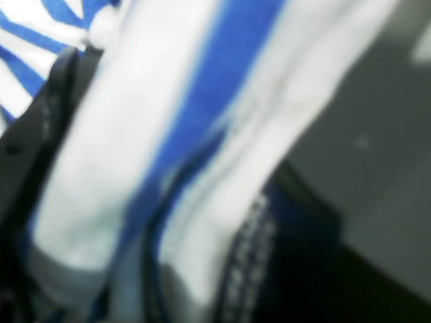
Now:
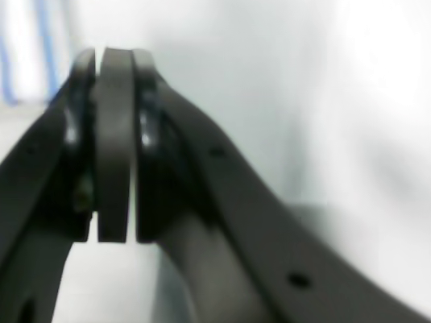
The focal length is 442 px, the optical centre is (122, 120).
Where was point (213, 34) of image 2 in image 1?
hidden
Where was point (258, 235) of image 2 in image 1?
on the gripper
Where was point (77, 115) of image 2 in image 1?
on the gripper
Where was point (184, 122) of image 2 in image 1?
on the gripper
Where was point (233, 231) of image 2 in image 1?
on the gripper
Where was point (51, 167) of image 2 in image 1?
on the gripper
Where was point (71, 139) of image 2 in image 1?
on the gripper
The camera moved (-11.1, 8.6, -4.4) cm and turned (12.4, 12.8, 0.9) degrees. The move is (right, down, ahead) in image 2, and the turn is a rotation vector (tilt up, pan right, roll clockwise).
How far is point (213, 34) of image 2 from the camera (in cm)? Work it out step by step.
In image 1: hidden, so can't triangulate
Depth ≈ 18.5 cm
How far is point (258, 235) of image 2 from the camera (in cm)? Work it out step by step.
In image 1: it moves with the camera, so can't triangulate
Depth ≈ 6.5 cm
